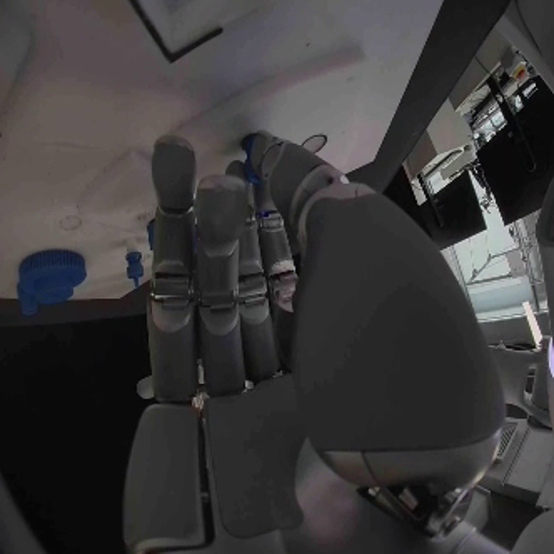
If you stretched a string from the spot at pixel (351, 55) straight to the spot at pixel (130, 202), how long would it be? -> Looks like 5.6 inches.
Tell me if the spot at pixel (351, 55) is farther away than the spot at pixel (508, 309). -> No.
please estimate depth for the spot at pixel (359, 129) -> Approximately 6.3 inches.
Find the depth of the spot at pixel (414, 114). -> I'd estimate 6.7 inches.
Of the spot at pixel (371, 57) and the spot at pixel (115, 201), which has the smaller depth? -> Closer: the spot at pixel (371, 57)
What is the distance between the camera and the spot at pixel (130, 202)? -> Approximately 4.8 inches.
